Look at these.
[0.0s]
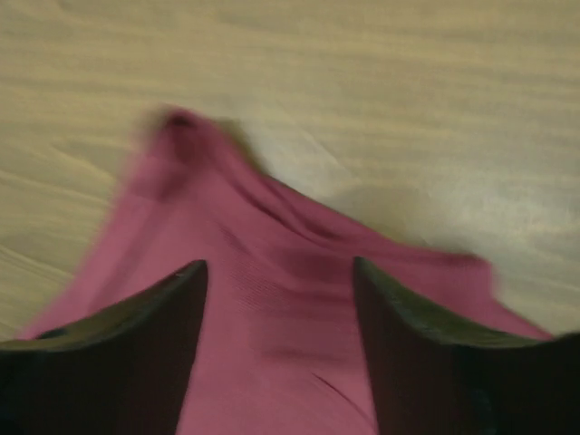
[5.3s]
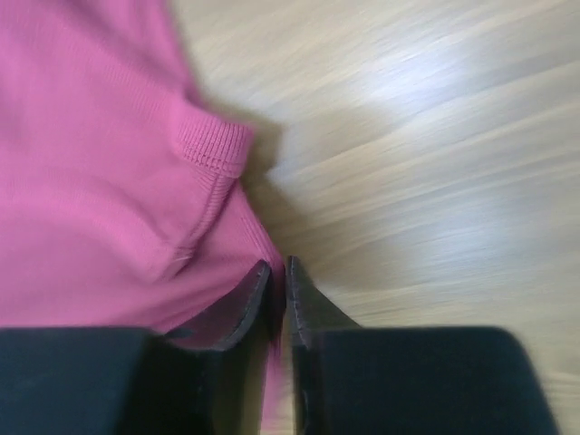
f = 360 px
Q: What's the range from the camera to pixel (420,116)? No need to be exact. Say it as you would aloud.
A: Fifteen centimetres.
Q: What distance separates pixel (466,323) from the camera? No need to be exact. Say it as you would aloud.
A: Seventeen centimetres.
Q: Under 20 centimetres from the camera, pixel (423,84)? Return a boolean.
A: True
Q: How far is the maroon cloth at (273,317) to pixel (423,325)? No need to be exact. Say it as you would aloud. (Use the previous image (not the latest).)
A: Sixteen centimetres.
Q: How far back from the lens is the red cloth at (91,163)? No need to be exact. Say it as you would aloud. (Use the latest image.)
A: Eighteen centimetres.
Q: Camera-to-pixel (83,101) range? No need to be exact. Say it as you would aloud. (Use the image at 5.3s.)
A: Seventeen centimetres.
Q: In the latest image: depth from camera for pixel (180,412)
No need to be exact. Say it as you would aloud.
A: Five centimetres.
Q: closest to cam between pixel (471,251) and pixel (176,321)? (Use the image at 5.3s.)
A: Pixel (471,251).
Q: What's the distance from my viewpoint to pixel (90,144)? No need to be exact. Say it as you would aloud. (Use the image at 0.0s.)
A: Twenty-four centimetres.
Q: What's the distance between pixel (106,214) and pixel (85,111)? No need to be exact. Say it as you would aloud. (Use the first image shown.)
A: Seven centimetres.
